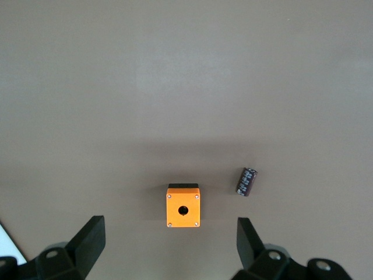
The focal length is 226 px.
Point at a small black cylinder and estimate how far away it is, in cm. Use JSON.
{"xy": [246, 182], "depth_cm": 51.6}
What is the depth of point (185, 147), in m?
0.53
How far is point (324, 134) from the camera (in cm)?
52.3
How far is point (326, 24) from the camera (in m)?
0.48
